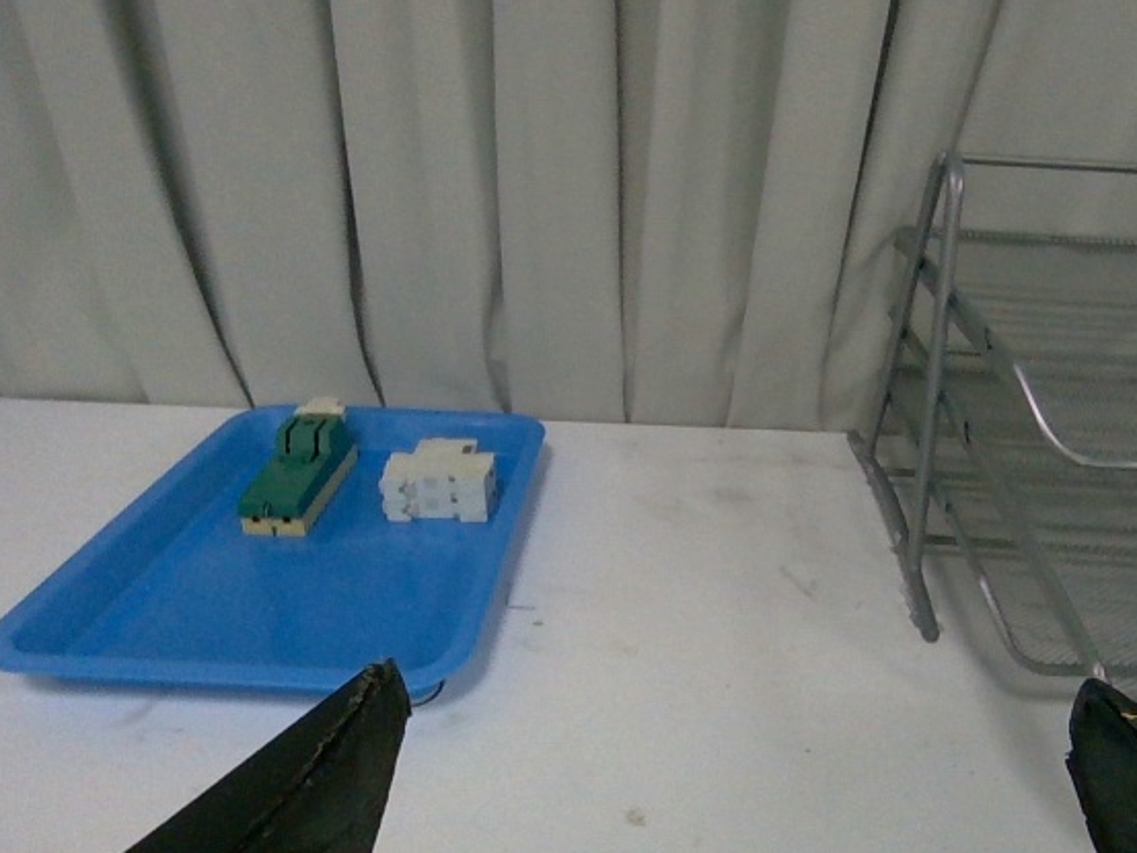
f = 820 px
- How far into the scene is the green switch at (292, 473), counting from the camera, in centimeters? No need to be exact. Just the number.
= 60
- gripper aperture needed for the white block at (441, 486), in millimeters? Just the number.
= 81
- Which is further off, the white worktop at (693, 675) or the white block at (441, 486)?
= white block
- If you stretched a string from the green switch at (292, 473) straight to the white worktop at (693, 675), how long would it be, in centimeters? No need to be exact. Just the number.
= 34
